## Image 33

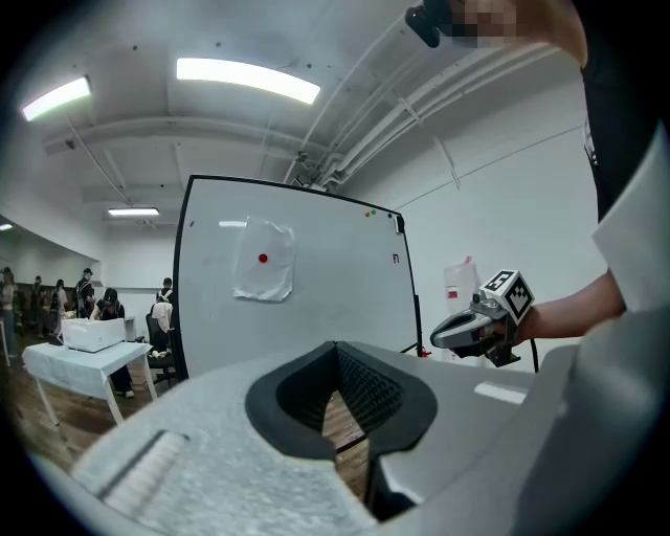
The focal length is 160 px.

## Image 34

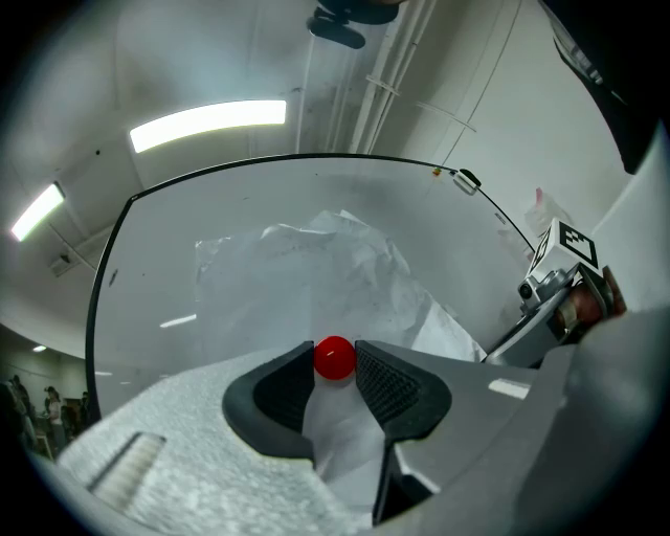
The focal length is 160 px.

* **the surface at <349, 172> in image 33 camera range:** 2.022 m
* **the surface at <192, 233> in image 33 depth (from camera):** 0.442 m
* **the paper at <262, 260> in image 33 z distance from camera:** 0.551 m
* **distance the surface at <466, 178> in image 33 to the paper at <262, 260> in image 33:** 1.829 m
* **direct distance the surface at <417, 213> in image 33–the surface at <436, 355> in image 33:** 1.486 m
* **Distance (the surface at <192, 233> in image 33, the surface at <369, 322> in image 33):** 0.828 m
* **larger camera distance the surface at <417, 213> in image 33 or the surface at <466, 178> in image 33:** the surface at <417, 213> in image 33
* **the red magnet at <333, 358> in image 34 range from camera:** 0.097 m
